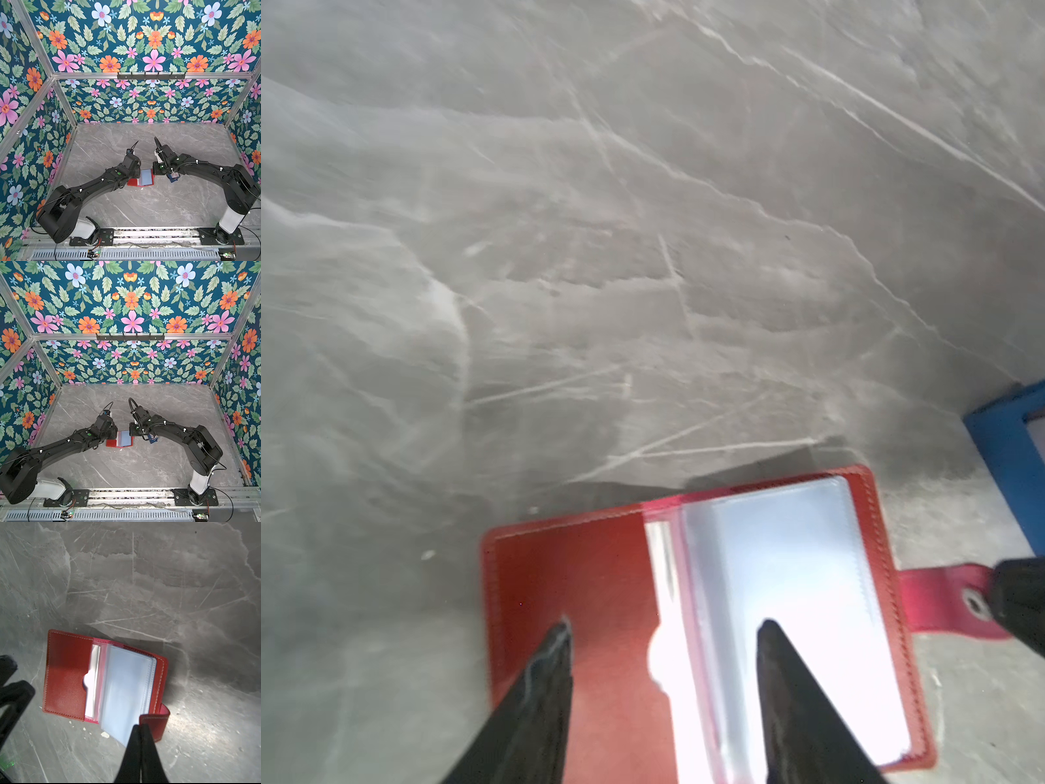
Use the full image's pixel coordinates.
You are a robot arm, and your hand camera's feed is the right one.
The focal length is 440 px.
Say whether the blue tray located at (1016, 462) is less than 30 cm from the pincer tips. Yep.
